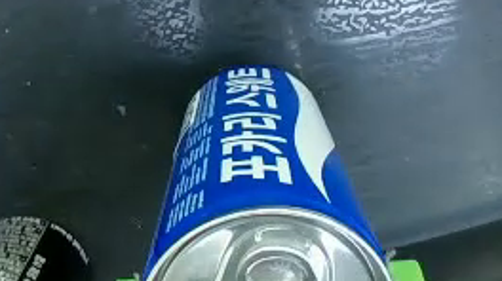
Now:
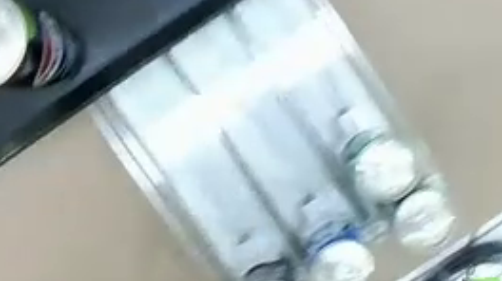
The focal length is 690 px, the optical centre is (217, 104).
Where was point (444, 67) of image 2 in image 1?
hidden
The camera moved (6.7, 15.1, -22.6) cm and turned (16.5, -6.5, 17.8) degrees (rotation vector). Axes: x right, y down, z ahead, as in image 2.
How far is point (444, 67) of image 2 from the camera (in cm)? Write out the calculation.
In image 1: hidden, so can't triangulate
Depth ≈ 66.9 cm
